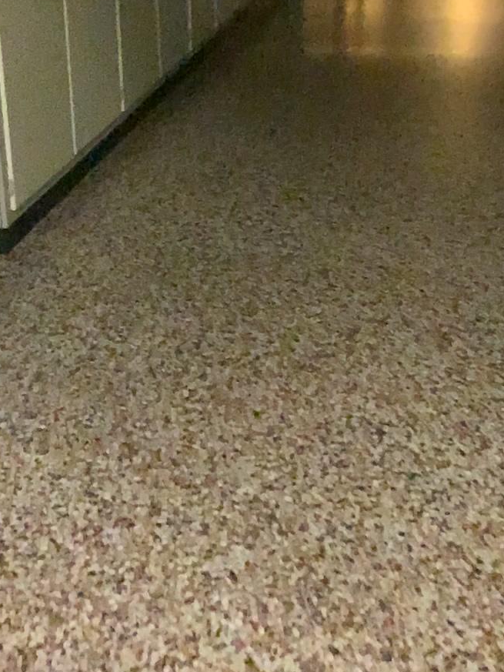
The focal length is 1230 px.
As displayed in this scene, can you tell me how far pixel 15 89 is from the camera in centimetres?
381

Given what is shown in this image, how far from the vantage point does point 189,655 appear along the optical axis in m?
2.12

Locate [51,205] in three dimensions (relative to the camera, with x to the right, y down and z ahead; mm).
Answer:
(-699, -456, 4305)

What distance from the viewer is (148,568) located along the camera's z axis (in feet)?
7.72

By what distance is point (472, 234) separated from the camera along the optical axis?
403cm

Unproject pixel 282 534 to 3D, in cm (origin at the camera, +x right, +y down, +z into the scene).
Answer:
(6, 39, 245)

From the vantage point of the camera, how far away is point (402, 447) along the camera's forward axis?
9.02 ft

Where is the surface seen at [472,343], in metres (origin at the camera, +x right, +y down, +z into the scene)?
(0.59, 0.02, 3.24)

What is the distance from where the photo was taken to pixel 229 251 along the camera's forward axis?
12.8 ft

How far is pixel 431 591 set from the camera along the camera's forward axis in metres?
2.27

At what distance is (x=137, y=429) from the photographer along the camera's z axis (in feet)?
9.32

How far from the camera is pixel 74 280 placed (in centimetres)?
369
